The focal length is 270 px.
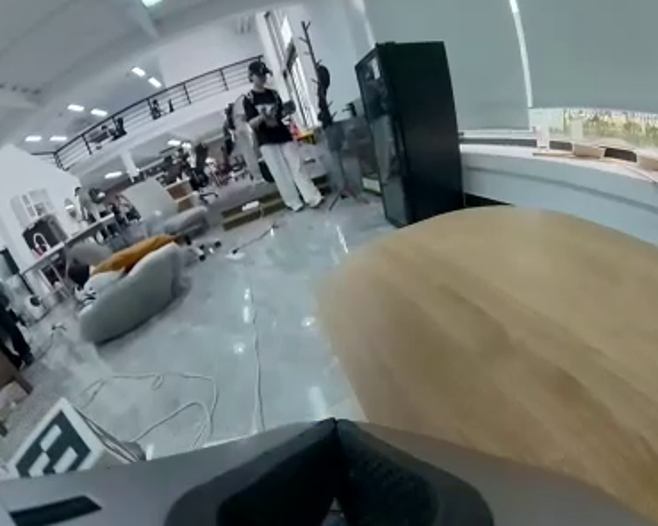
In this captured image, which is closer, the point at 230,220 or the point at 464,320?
the point at 464,320

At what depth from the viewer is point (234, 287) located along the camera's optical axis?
5.381 ft

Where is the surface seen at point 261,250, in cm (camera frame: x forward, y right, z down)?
(212.0, -53.6, -10.3)

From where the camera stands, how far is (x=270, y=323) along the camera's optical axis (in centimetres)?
118.9

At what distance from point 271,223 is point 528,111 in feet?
7.763

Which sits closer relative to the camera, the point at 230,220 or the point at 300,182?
the point at 300,182

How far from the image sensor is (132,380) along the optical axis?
1.074 metres

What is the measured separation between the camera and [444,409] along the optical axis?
0.183m

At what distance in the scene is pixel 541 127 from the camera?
3.852 ft

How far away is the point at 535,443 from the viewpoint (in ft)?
0.434

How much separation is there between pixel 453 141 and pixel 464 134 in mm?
607

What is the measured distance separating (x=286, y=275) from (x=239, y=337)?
525 millimetres

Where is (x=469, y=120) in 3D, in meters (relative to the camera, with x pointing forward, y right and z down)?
(1.686, 0.979, -1.031)

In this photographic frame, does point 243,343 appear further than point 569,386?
Yes

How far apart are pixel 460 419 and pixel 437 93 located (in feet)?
5.162

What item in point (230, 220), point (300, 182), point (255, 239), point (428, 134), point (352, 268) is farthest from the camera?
point (230, 220)

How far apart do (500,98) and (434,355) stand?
1.826 meters

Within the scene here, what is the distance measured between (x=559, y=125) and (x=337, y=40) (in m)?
2.595

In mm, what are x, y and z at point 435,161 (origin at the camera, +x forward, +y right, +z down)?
(1412, 587, -575)

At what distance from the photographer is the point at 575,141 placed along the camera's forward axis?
1.027 m

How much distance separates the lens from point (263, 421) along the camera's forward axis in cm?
72.8

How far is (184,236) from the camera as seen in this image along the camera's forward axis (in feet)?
8.186

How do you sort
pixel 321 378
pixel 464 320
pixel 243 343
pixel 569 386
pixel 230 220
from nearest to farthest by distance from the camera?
1. pixel 569 386
2. pixel 464 320
3. pixel 321 378
4. pixel 243 343
5. pixel 230 220
